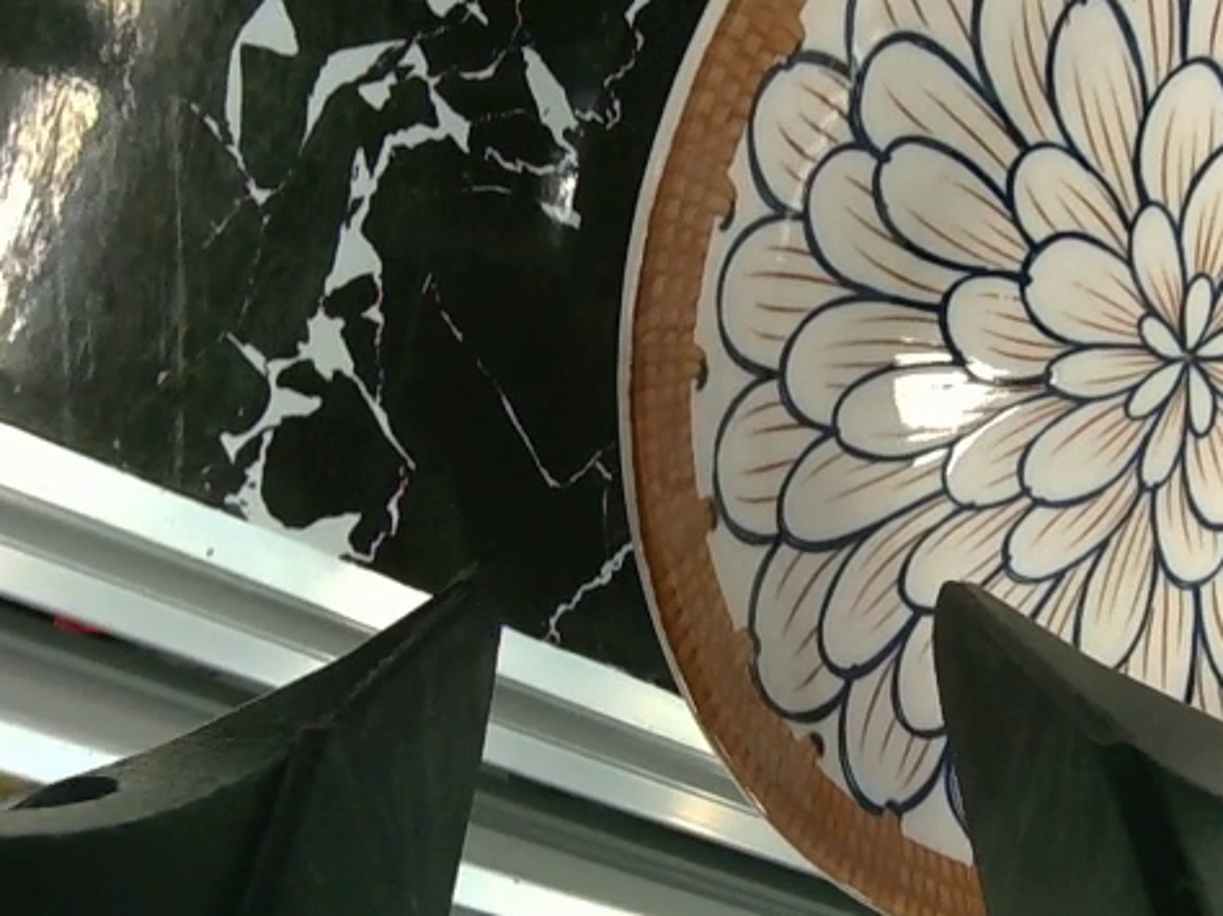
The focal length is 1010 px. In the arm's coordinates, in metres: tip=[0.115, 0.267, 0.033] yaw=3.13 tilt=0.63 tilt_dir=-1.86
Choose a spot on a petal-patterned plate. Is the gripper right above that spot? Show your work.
Petal-patterned plate: at (1090, 233)
Where the gripper would land: (713, 609)
Gap right in the picture ≈ 0.066 m
Gap up in the picture ≈ 0.053 m
Picture right, in the arm's axes = (cos(yaw), sin(yaw)) = (cos(3.13), sin(3.13)) = (-1.000, 0.012)
Picture up, in the arm's axes = (-sin(yaw), cos(yaw)) = (-0.012, -1.000)
Move = gap right × picture right + gap up × picture up = 0.066 × (-1.000, 0.012) + 0.053 × (-0.012, -1.000) = (-0.067, -0.052) m
Goal = tip + move = (0.115, 0.267) + (-0.067, -0.052) = (0.048, 0.215) m
Length of the move = √((-0.067)² + (-0.052)²) = 0.085 m
Lined up (within 0.02 m)? 0.085 ≥ 0.02, so no
